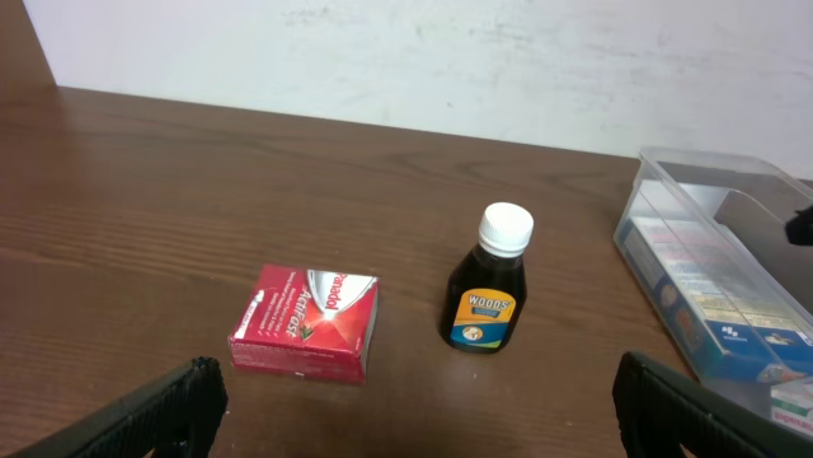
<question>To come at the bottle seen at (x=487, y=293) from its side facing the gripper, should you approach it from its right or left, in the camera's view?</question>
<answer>left</answer>
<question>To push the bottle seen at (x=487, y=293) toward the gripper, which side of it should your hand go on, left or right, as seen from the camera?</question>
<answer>right</answer>
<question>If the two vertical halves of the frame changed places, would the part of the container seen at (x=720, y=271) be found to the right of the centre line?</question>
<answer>no</answer>
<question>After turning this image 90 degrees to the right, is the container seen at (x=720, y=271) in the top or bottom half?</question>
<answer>bottom</answer>
